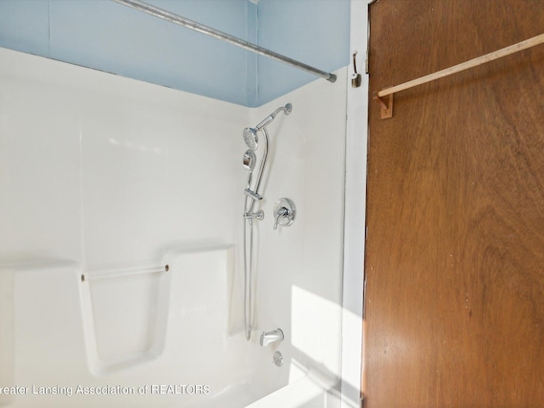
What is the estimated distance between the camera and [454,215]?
883 millimetres

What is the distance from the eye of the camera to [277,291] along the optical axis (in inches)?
59.1

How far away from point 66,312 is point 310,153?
1.25m

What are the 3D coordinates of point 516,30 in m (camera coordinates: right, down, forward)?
(0.66, -0.47, 0.78)

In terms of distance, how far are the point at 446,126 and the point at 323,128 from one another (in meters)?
0.49

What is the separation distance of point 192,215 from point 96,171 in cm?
50

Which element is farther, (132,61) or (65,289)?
(132,61)

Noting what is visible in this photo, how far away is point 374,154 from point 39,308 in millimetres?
1441

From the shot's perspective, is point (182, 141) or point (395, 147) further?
point (182, 141)

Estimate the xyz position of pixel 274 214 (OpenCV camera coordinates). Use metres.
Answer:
(0.01, 0.05, 1.47)

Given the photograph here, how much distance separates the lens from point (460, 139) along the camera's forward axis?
87cm

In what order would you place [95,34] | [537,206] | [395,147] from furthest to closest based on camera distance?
[95,34]
[395,147]
[537,206]

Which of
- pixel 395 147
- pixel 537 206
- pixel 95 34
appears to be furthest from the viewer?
pixel 95 34

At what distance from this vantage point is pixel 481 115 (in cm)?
83

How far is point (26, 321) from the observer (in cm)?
109

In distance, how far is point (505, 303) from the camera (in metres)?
0.78

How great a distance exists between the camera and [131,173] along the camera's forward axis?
1374 mm

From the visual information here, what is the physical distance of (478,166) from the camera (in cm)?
84

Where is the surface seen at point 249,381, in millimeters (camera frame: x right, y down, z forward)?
(-131, 1006, 1614)

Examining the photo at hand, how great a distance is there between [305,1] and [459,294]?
1.46m

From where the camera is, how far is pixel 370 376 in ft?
3.58

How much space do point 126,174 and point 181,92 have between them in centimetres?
51
